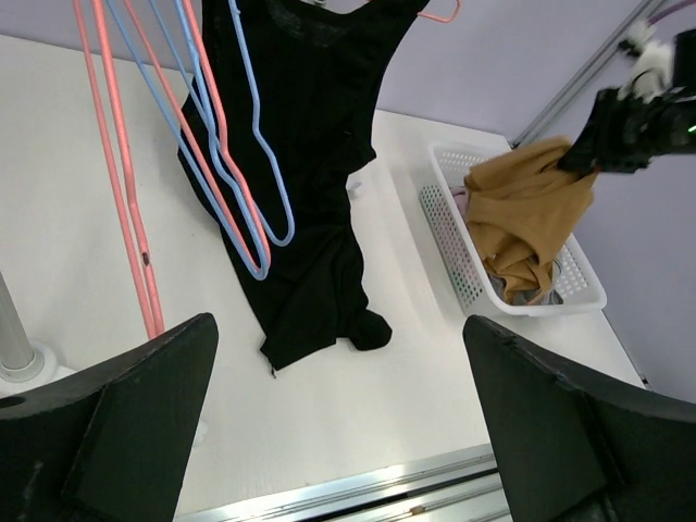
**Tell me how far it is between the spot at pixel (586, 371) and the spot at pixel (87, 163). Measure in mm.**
About 665 millimeters.

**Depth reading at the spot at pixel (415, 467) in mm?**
About 535 millimeters.

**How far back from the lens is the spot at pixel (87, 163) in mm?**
About 583 millimeters.

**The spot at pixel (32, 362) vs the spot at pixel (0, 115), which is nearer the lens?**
The spot at pixel (32, 362).

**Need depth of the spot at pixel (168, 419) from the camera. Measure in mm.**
About 104 millimeters.

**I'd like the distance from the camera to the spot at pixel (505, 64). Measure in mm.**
About 925 millimeters.

